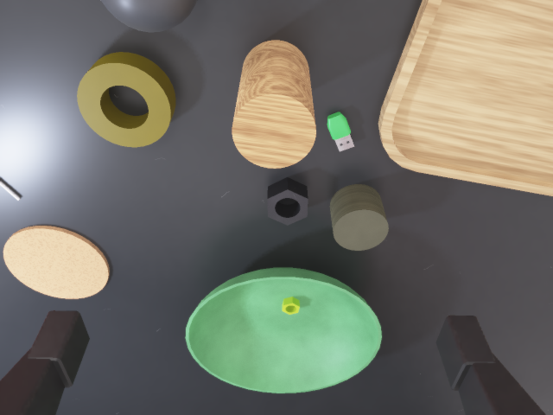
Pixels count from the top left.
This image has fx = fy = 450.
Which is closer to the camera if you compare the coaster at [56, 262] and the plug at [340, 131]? the plug
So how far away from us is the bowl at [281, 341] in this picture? about 0.492 meters
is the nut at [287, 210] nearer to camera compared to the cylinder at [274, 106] no
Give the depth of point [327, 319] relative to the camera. about 0.470 meters
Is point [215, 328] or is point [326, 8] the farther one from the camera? point [215, 328]
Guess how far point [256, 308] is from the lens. about 0.461 meters
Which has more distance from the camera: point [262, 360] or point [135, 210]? point [262, 360]
